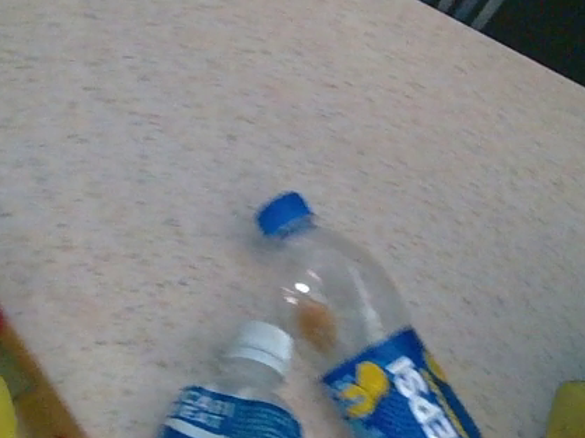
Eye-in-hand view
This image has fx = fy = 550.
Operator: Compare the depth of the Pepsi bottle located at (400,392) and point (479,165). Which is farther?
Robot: Point (479,165)
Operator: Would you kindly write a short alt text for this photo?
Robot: Two clear plastic bottles with blue labels, one with a blue cap and one with a white cap, on a pale speckled surface.
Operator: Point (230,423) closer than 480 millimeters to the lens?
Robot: Yes
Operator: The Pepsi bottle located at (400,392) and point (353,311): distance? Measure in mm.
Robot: 45 millimeters
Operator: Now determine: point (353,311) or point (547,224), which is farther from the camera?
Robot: Point (547,224)
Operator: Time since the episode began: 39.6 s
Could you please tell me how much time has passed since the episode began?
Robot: 39.6 seconds have passed since the episode began.
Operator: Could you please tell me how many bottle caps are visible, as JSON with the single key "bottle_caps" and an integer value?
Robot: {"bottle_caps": 2}
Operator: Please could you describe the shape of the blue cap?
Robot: The blue cap is a short cylinder.
